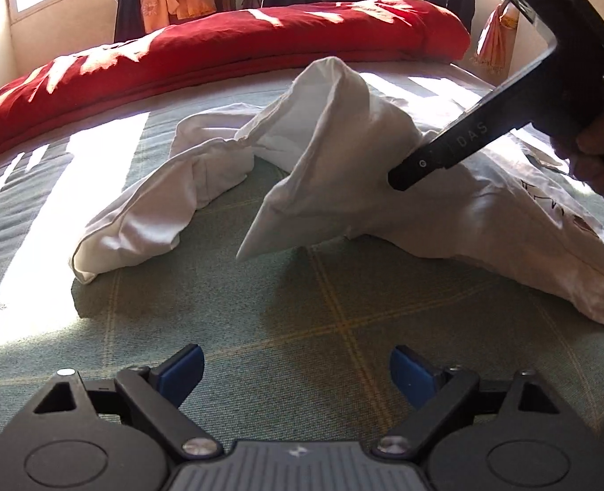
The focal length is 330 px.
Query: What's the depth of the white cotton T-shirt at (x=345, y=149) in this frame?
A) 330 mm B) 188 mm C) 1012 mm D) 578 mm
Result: B) 188 mm
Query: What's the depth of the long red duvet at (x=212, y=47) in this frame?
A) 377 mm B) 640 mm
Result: B) 640 mm
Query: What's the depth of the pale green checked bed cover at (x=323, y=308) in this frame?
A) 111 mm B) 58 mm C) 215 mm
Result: C) 215 mm
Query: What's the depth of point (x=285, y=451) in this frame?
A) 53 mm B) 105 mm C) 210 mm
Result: A) 53 mm
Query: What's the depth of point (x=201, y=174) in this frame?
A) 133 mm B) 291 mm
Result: B) 291 mm
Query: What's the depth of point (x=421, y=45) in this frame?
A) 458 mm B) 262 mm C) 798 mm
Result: C) 798 mm
